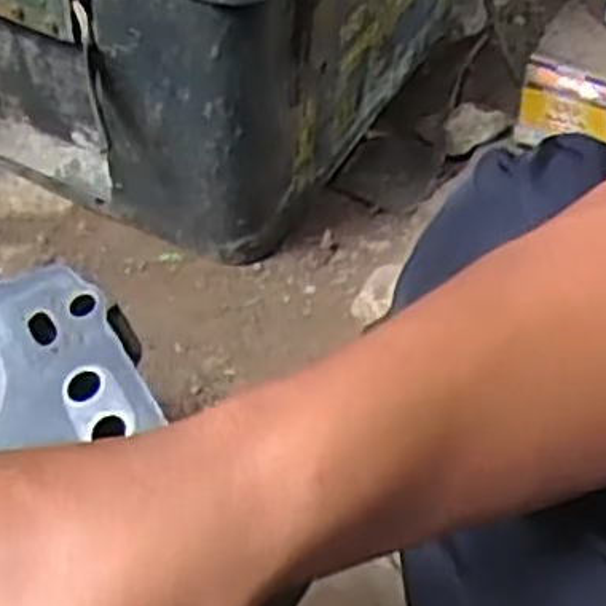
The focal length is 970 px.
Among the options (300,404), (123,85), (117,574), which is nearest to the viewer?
(117,574)

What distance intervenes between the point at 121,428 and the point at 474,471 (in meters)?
0.146

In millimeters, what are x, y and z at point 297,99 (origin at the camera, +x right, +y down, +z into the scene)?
(-3, -121, 572)

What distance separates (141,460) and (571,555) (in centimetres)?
15.0

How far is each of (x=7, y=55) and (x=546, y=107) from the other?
1.273ft

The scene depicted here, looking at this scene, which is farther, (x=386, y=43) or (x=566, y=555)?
(x=386, y=43)

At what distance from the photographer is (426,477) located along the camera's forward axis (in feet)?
0.764

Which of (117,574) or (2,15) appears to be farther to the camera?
(2,15)

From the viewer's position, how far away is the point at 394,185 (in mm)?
688

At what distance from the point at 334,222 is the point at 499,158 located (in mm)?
292

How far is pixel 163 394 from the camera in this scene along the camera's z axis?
0.551 meters

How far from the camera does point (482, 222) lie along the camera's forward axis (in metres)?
0.383

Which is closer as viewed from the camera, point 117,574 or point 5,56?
point 117,574

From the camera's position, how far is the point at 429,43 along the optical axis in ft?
2.655

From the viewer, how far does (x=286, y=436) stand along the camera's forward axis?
0.717 ft

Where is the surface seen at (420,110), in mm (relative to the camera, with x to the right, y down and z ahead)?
(92, -151, 752)

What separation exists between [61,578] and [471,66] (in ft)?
2.257

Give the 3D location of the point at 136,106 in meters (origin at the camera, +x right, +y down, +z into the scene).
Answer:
(-0.098, -0.116, 0.564)

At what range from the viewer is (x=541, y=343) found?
0.798ft

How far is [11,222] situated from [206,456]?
0.472 metres

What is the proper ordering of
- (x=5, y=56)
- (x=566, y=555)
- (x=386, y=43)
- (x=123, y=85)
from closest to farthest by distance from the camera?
(x=566, y=555) → (x=123, y=85) → (x=5, y=56) → (x=386, y=43)

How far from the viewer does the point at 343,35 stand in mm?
599

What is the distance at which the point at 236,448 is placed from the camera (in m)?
0.217
